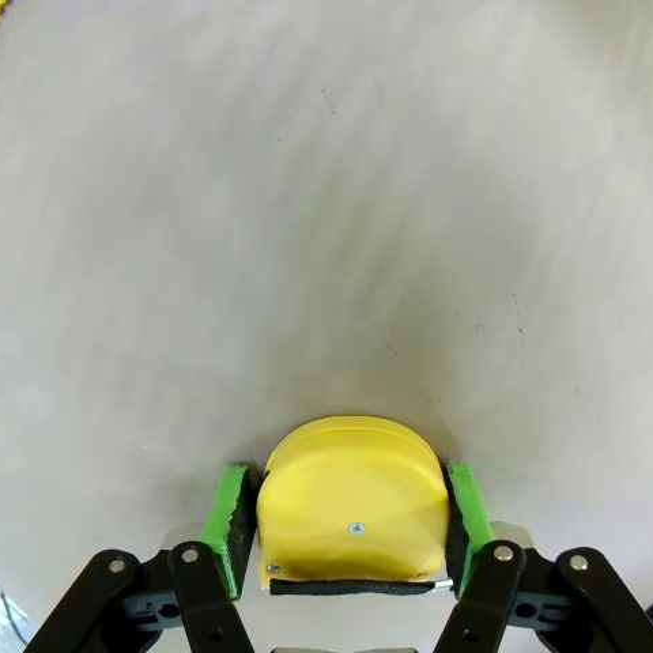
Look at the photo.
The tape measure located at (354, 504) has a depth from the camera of 0.121 metres.
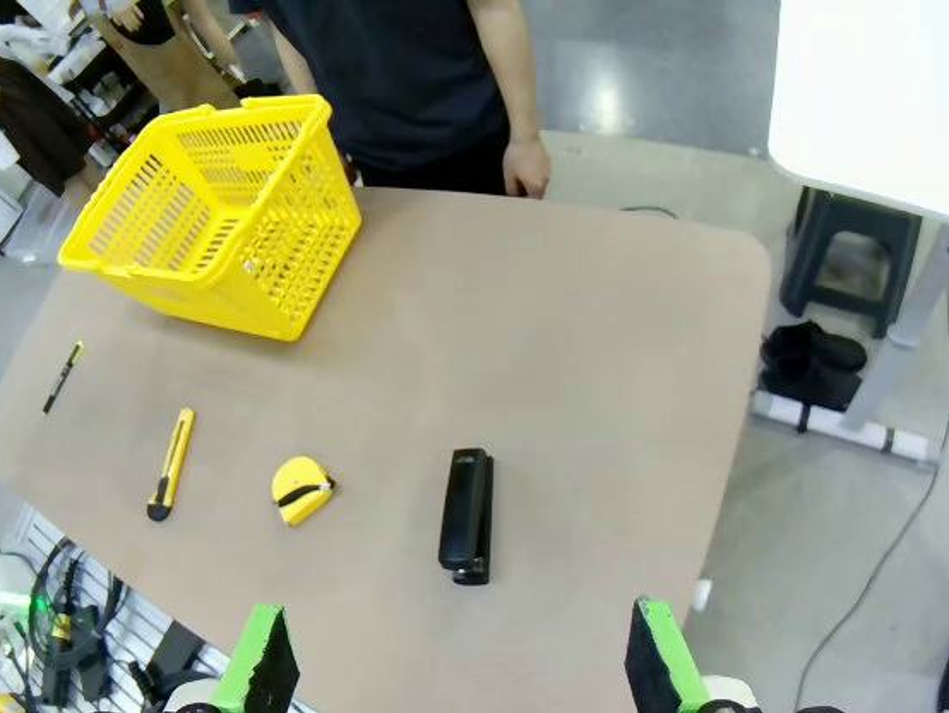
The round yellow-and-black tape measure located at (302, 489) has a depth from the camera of 0.613 metres.
